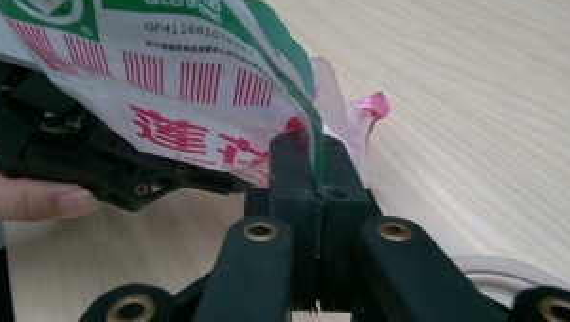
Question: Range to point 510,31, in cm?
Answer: Around 36 cm

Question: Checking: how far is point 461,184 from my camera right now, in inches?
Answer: Around 11 in

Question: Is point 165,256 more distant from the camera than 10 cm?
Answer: Yep

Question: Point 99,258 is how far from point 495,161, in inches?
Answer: Around 10 in

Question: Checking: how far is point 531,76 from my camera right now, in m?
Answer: Around 0.32 m

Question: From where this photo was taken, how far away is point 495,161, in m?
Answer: Around 0.28 m

